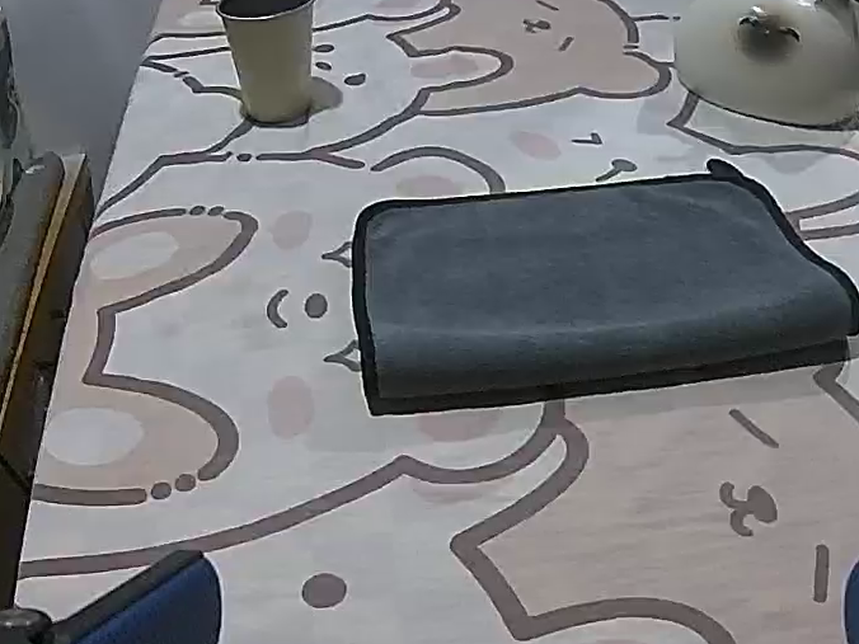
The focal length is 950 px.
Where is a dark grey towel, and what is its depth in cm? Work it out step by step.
Pixel: (510, 297)
Edges: (354, 314), (817, 256)
Apparent size = sqrt((817 - 354)^2 + (314 - 256)^2) = 467 px
Real size: about 30.0 cm
Distance from the camera = focal length * real size / apparent size = 950 * 30.0 / 467 = 61.0 cm
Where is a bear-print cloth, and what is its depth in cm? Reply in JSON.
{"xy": [581, 607], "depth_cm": 43.4}
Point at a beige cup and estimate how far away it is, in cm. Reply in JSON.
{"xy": [270, 22], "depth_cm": 71.3}
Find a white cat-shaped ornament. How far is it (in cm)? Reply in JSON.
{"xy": [771, 45], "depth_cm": 75.6}
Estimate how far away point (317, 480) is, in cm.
48.9
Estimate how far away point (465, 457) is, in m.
0.502
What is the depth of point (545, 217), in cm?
66.0
